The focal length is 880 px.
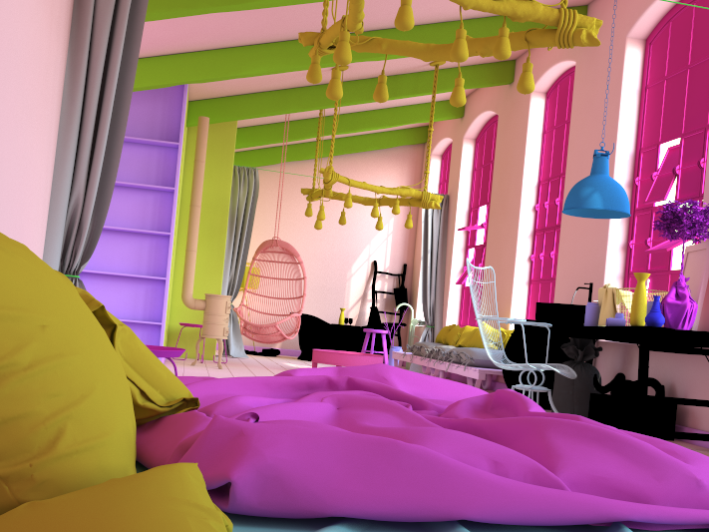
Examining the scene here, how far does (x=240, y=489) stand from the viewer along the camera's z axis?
1.69 m

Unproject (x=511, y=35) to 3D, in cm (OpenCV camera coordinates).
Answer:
(91, -133, 522)

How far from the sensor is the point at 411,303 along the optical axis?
15119 mm

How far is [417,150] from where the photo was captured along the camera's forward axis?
15.4 metres

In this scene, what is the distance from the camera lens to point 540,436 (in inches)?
84.3

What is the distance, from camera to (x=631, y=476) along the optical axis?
80.5 inches

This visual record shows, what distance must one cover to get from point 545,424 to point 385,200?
890 centimetres

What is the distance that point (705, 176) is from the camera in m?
7.17

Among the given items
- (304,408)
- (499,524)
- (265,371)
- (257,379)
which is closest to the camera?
(499,524)

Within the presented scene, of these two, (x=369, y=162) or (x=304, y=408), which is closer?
(x=304, y=408)

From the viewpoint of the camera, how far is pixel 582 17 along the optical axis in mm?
4961

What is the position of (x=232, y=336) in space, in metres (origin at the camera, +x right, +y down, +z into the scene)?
(-1.76, 1.02, 12.71)

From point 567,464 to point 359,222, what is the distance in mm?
13176

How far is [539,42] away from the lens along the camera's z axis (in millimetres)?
5084

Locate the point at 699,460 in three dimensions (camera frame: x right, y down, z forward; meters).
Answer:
(0.86, 0.48, 2.19)

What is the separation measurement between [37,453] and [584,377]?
646cm

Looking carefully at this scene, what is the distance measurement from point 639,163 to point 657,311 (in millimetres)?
2504

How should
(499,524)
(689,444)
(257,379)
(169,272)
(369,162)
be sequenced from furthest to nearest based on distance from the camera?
(369,162)
(169,272)
(689,444)
(257,379)
(499,524)

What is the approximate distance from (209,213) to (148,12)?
16.8 feet

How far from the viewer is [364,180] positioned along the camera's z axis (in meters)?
15.2

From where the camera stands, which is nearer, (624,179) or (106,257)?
(624,179)

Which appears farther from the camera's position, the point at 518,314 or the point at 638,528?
the point at 518,314

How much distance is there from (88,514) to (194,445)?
47 cm
